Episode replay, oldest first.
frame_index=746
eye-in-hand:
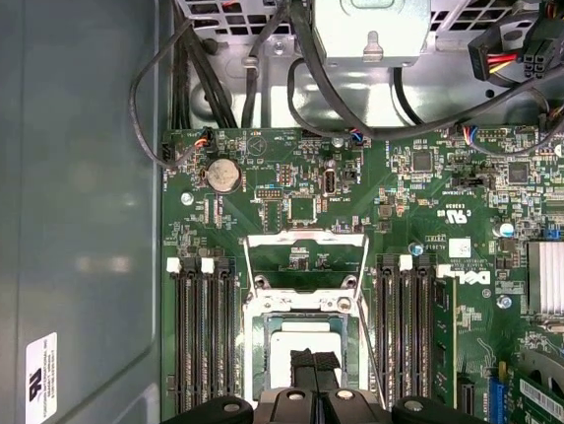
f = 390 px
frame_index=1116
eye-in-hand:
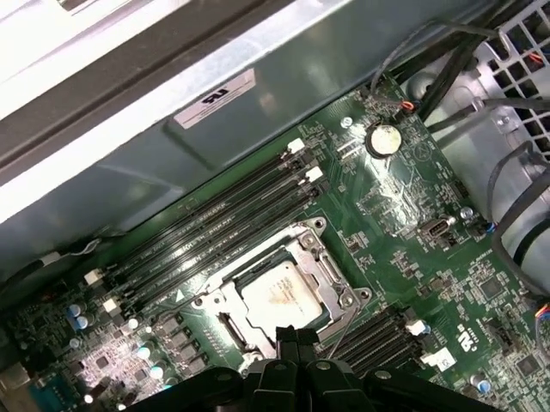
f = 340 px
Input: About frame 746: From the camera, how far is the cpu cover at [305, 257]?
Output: 24.0 centimeters
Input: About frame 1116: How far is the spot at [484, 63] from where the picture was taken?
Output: 23.4 centimeters
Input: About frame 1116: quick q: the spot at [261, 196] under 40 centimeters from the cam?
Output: yes
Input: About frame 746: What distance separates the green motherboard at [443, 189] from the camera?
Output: 23.7 centimeters
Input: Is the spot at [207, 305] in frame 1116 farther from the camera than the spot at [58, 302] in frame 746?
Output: yes
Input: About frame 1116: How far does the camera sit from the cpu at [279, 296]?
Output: 21.5 centimeters
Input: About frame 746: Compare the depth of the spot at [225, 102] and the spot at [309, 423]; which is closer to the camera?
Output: the spot at [309, 423]
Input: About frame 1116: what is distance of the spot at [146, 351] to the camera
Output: 21.3 centimeters
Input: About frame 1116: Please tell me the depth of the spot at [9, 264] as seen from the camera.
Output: 15.2 centimeters
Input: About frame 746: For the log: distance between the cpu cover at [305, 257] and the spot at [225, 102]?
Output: 11.4 centimeters
